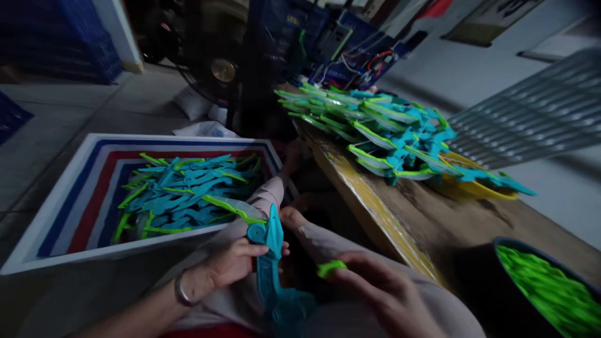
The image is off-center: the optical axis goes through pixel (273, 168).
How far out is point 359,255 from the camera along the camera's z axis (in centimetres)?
20.1

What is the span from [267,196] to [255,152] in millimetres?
606

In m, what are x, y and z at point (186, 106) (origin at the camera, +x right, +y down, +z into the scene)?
(-0.860, -0.818, 1.440)

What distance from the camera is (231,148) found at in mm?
913

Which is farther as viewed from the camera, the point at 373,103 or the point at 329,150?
the point at 329,150

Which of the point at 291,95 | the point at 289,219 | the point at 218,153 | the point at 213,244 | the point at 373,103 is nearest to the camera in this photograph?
the point at 213,244

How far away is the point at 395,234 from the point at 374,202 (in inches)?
4.29

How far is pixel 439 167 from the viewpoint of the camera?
0.47 metres

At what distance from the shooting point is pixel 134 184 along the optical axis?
2.675 feet

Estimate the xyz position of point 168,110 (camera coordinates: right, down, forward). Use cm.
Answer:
(-107.5, -79.5, 149.7)

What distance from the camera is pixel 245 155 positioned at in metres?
1.01

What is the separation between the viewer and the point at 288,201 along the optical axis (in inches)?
28.80

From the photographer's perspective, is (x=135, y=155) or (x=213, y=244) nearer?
(x=213, y=244)

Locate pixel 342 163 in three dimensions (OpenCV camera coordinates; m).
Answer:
(0.252, -0.022, 0.531)

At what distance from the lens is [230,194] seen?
2.859 feet

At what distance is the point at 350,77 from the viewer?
1285 mm

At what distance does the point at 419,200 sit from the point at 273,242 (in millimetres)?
587

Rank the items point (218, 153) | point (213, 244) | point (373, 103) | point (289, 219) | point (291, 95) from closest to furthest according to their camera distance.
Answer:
point (213, 244) → point (373, 103) → point (289, 219) → point (291, 95) → point (218, 153)

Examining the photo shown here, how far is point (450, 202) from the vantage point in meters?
0.60

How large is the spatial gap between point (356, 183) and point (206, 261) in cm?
46.5

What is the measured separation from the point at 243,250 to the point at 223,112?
4.498ft

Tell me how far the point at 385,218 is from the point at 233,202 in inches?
16.41
